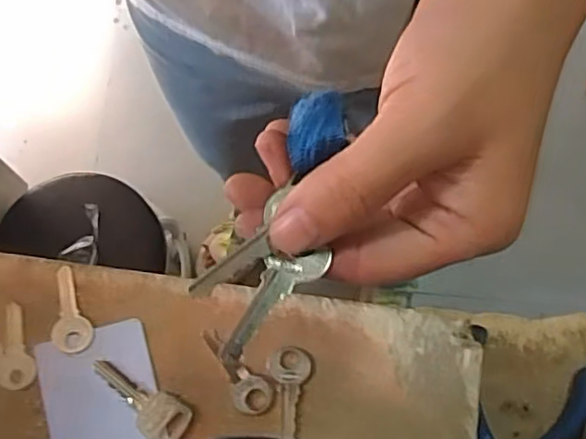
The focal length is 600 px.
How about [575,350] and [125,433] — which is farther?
[575,350]

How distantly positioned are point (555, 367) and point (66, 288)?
0.330m

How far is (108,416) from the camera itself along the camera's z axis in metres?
0.269

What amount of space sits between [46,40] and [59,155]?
0.976 ft

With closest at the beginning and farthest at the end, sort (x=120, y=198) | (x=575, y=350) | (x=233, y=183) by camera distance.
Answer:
(x=233, y=183), (x=575, y=350), (x=120, y=198)

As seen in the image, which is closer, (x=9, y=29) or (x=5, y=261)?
(x=5, y=261)

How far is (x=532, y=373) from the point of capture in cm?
41.9

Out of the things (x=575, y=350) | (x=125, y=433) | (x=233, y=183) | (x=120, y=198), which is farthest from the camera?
(x=120, y=198)

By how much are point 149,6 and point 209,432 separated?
0.288 metres

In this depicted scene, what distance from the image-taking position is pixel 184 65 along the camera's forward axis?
474mm

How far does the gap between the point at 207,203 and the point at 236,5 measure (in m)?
0.953

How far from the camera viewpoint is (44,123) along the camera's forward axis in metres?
1.275

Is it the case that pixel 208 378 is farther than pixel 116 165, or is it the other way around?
pixel 116 165

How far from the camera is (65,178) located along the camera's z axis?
99.6 cm

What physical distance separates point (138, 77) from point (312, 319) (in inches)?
45.79

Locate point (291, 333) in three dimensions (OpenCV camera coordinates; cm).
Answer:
(-0.2, 5.7, 28.9)

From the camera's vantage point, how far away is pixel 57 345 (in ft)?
0.918

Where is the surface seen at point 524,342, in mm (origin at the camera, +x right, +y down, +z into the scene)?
(162, 88, 424)

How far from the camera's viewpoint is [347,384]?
0.284 m

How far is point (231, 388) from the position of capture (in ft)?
0.911

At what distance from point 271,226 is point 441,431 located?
0.162m

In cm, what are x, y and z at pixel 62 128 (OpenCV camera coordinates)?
(-49.2, -18.9, 126.4)

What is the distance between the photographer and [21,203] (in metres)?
0.980
